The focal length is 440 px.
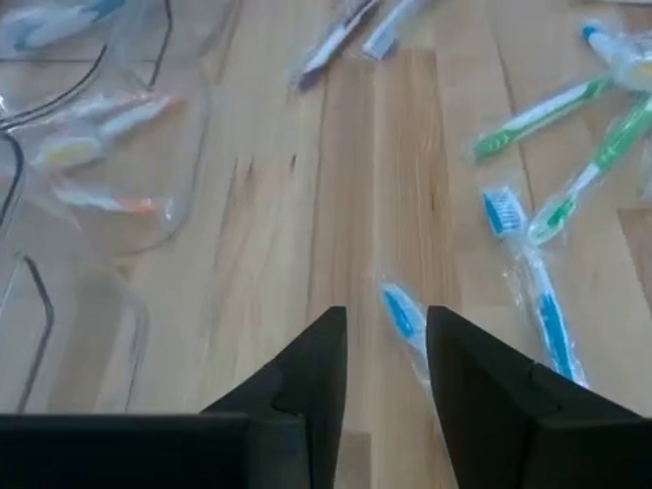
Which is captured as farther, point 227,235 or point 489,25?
point 489,25

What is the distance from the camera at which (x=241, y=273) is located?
240 mm

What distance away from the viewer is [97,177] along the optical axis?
290mm

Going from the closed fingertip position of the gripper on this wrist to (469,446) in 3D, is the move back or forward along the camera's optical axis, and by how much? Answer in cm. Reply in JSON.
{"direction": "back", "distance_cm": 3.1}

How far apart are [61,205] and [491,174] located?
26.2 cm

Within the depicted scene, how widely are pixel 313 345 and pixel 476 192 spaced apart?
0.192 meters

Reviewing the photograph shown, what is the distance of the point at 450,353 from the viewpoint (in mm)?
85

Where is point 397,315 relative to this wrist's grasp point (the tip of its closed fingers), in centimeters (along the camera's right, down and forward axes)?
(1.6, 1.3, 9.3)

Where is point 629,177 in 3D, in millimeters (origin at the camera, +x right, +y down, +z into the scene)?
(170, -38, 234)

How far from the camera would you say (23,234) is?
10.81 inches

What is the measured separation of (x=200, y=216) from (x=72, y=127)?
0.440 ft

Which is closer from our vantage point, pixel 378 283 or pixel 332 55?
pixel 378 283

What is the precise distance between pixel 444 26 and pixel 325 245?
206mm

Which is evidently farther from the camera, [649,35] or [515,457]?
[649,35]

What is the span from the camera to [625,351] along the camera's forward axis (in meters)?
0.188

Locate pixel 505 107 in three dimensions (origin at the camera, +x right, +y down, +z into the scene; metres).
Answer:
(0.115, -0.087, 0.275)

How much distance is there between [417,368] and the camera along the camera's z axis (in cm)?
19.8

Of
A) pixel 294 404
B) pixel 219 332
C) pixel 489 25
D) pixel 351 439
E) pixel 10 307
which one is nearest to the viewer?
pixel 294 404

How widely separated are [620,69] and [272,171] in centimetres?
21.9

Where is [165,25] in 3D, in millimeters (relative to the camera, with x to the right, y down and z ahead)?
(-133, -183, 374)

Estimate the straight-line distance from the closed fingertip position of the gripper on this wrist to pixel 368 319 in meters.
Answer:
0.108

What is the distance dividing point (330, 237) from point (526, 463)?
0.190 meters

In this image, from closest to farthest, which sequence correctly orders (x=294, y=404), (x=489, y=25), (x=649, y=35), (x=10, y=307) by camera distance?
(x=294, y=404), (x=10, y=307), (x=649, y=35), (x=489, y=25)

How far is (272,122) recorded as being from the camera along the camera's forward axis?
0.297 meters

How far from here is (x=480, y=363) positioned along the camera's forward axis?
73 mm

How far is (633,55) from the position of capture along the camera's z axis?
259 millimetres

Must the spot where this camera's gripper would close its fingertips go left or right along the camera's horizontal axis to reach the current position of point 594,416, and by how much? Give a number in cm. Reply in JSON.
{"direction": "right", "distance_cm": 1.8}
